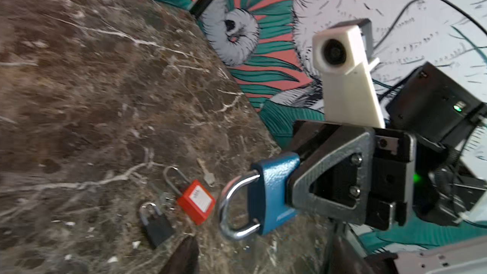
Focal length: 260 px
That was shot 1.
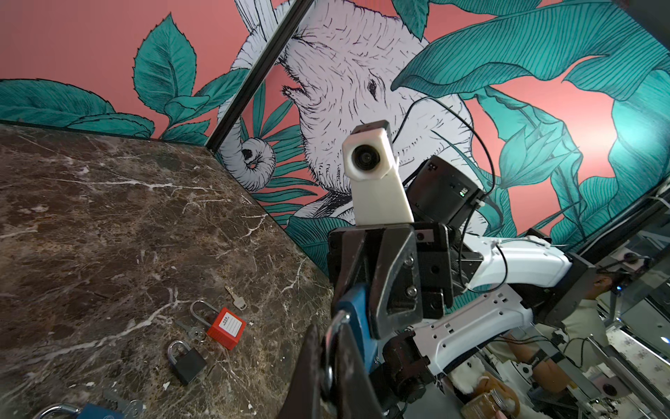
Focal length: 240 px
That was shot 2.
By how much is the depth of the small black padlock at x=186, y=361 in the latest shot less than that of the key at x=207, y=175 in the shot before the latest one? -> 13.9 centimeters
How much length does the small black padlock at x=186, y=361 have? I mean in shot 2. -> approx. 5.3 centimeters
